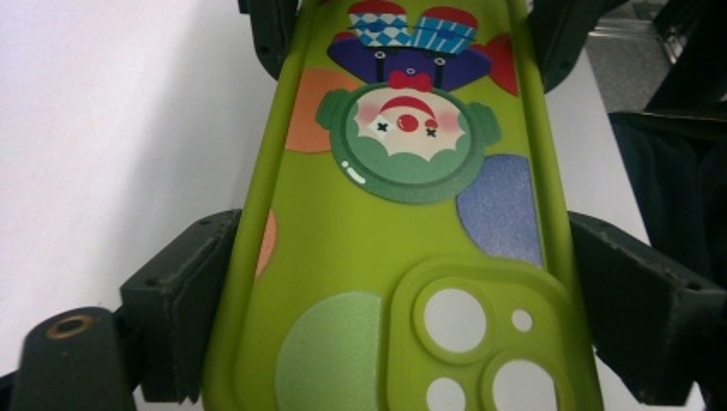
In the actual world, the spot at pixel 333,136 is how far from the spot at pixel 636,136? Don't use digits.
three hundred thirty-two millimetres
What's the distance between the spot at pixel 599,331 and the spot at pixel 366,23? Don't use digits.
ninety-six millimetres
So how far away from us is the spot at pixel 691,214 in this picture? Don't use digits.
two hundred sixty-three millimetres
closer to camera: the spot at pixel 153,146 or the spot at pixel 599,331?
the spot at pixel 599,331
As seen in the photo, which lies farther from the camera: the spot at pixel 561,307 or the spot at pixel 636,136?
the spot at pixel 636,136
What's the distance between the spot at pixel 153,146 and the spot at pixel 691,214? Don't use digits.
three hundred fifty-four millimetres
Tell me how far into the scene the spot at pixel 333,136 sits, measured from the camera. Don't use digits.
eighty-nine millimetres
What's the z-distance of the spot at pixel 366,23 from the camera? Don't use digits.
one hundred eight millimetres
